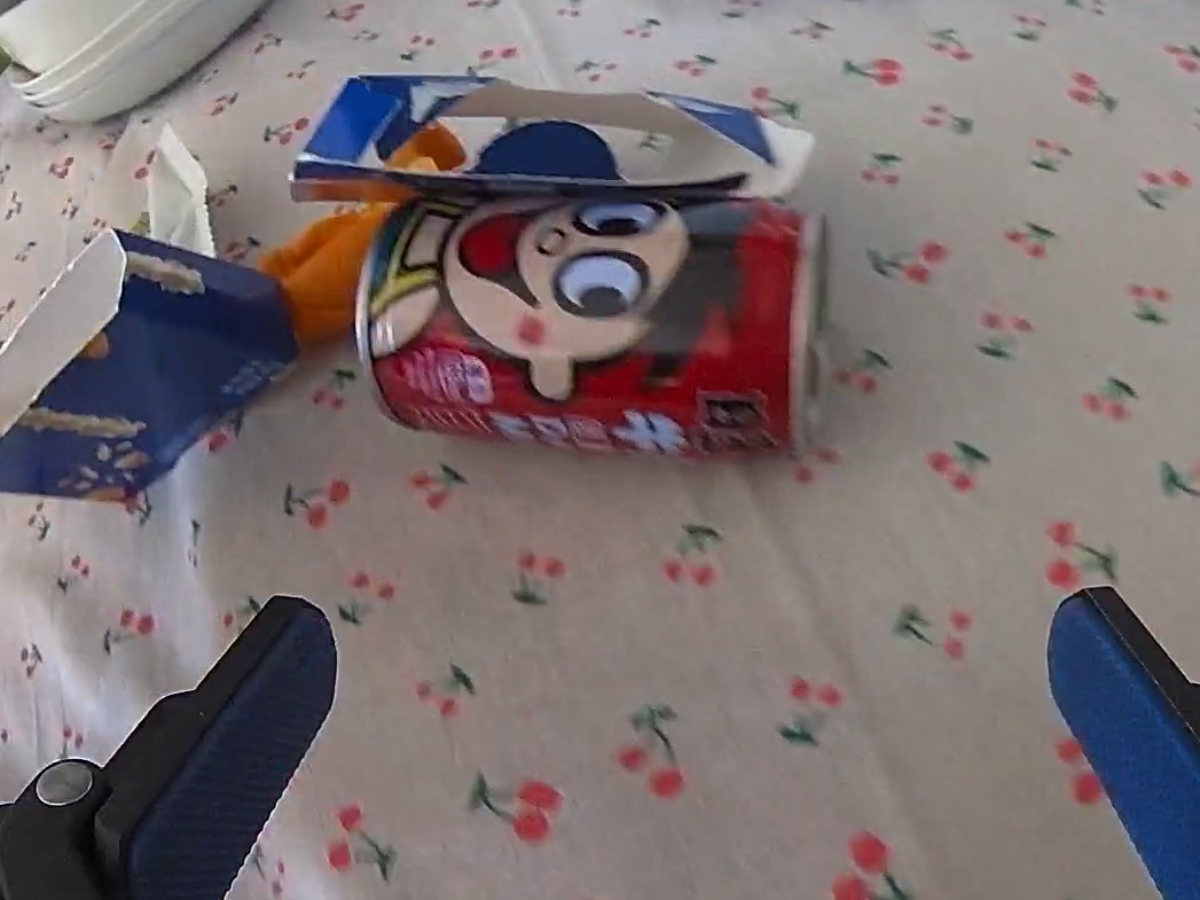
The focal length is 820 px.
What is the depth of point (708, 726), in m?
0.15
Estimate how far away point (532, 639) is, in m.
0.16
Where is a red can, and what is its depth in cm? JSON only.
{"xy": [624, 322], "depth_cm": 13.6}
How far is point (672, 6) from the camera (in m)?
0.27
